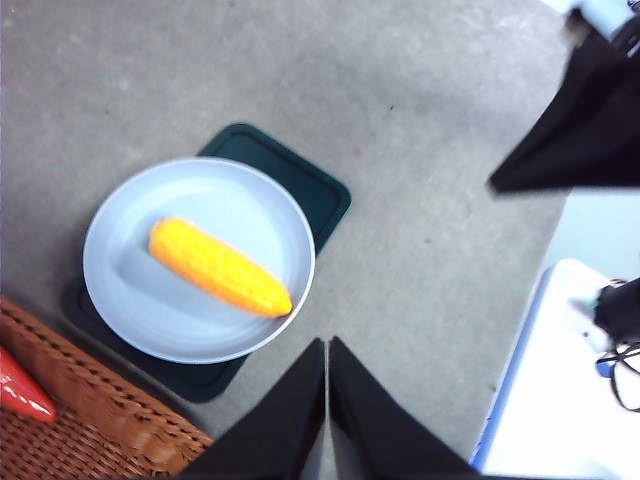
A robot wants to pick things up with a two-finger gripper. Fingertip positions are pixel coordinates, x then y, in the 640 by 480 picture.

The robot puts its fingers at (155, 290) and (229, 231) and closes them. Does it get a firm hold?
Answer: Yes

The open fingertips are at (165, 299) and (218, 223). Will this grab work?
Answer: Yes

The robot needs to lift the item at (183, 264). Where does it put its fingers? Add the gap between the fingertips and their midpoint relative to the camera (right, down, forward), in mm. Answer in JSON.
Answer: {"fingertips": [[152, 273], [235, 244]], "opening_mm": 78, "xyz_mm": [-122, 17, 419]}

